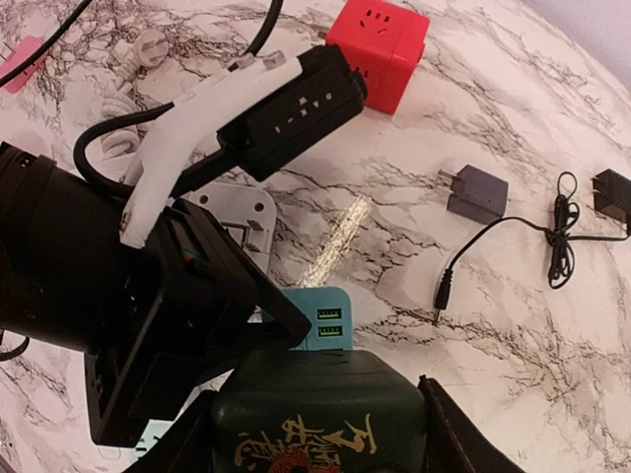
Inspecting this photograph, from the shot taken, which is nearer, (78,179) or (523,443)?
(78,179)

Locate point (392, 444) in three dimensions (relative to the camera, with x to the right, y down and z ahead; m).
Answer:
(0.021, 0.052, 0.071)

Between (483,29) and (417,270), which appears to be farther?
(483,29)

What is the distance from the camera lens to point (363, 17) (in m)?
0.19

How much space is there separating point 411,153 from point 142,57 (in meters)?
0.24

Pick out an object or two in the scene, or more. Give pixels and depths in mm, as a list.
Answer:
- grey adapter (478,192): 200 mm
- gold design (362,437): 71 mm
- red cube socket (380,49): 185 mm

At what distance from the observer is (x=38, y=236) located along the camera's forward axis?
2.77 inches

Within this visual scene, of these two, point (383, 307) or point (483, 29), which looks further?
point (483, 29)

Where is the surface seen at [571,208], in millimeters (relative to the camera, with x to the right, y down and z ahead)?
(225, -22, 229)

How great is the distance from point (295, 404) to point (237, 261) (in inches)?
1.73

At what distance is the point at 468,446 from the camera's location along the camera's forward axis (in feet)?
0.20

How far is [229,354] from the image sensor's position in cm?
13.2

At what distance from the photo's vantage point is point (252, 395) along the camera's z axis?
7.4 cm

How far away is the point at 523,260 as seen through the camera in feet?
0.72

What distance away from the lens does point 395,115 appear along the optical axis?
0.791 ft

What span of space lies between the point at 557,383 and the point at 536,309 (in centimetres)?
6.6

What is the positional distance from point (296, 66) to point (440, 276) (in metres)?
0.17

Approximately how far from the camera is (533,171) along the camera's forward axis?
9.28 inches
